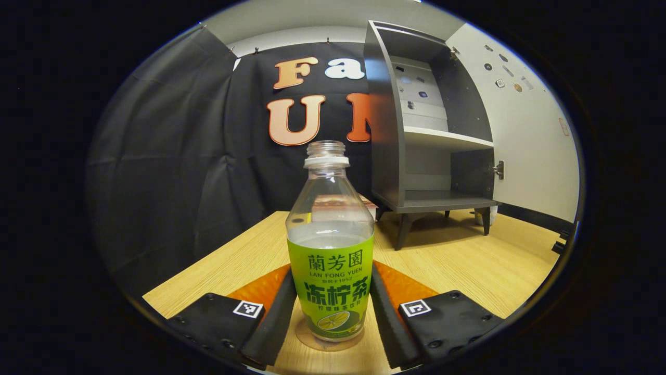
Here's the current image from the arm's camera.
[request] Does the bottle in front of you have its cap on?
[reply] No, it's uncapped
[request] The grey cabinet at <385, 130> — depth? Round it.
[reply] 43 centimeters
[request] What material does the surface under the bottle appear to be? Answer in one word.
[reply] Wood
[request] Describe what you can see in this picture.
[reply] A clear plastic bottle with a green label stands between your gripper's fingers on a wooden surface, with a grey cabinet and a black curtain bearing large letters behind it.
